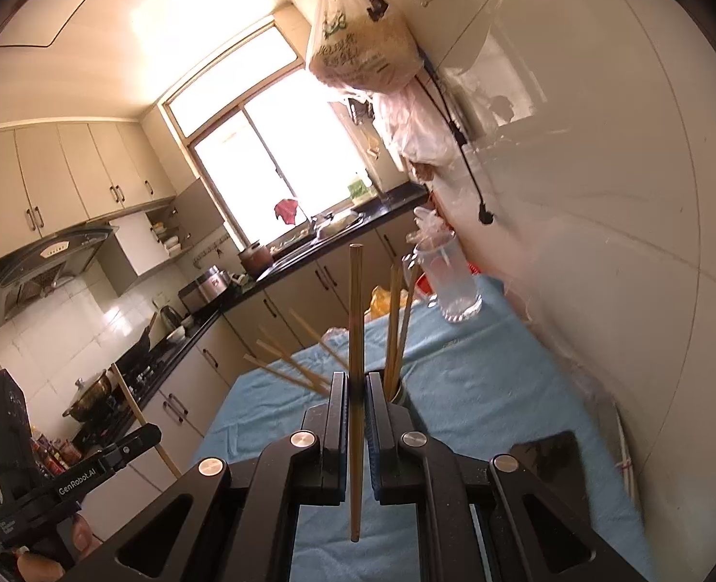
Estimate how far from the lens point [239, 169] is.
2.03 metres
What's the camera depth reading for point [230, 157]?
2.00 metres
Guess how far point [562, 258] is from the lens.
0.41 metres
Depth reading at point [295, 455]?
0.07 metres
What is the distance between the camera and point [438, 209]?
1.42 metres
If I'm looking through this camera, how far away is point [128, 285]?
1.48 metres
How much distance separates the camera from point [372, 137]?
1.71 metres
